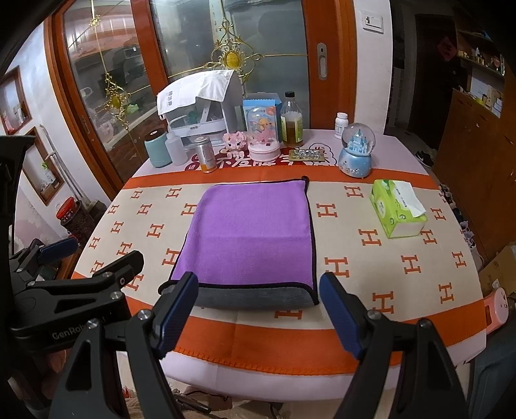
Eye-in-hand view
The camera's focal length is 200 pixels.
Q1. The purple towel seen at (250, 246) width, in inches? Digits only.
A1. 11.2

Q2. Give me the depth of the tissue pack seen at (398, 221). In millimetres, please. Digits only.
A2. 328

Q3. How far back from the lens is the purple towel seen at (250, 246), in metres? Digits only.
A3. 0.403

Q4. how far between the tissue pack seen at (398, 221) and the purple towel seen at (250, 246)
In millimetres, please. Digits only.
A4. 315

